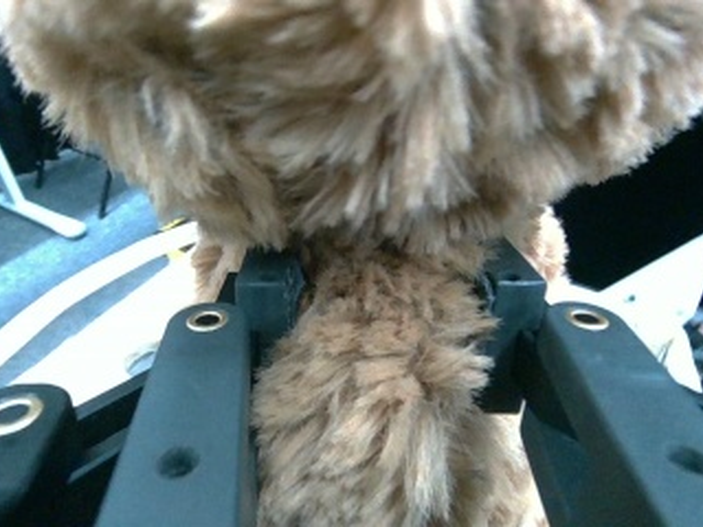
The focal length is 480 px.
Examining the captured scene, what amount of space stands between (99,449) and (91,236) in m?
1.857

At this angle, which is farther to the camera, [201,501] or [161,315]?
[161,315]

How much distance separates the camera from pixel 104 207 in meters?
1.794

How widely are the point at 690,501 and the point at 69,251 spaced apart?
186.2 cm

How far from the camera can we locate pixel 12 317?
4.467 ft

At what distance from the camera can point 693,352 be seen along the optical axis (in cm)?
31.3

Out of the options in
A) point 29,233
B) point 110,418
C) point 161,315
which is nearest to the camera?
point 110,418

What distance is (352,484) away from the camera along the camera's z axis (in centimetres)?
6.9

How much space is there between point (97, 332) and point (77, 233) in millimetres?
1402

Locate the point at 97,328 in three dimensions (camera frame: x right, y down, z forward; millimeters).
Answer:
(-253, 65, 465)

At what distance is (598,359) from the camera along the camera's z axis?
6.4cm

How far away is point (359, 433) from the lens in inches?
2.73

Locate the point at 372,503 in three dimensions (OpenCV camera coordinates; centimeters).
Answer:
(0.3, 3.5, 7.0)

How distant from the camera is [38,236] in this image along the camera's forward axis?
1.679m

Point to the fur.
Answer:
(370,363)

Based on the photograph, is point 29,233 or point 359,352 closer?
point 359,352

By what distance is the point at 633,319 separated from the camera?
321mm
